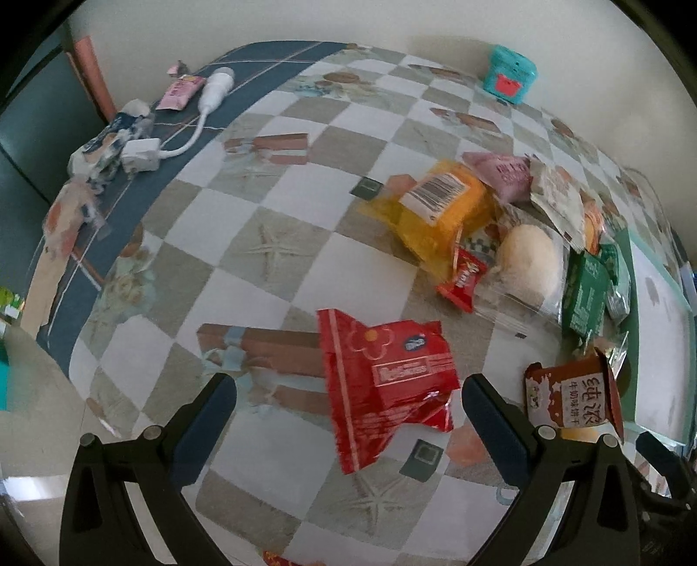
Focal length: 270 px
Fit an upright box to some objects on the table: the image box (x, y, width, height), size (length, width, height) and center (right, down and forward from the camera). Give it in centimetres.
red snack packet: [318, 309, 142, 165], [7.2, 6.2, 4.8], [2.1, 5.0, 12.8] cm
clear plastic wrapper: [476, 203, 93, 121], [7.1, 6.5, 4.0], [12.7, -1.3, 16.3] cm
yellow snack packet: [362, 160, 132, 120], [8.6, 6.3, 4.6], [6.1, -4.8, 17.3] cm

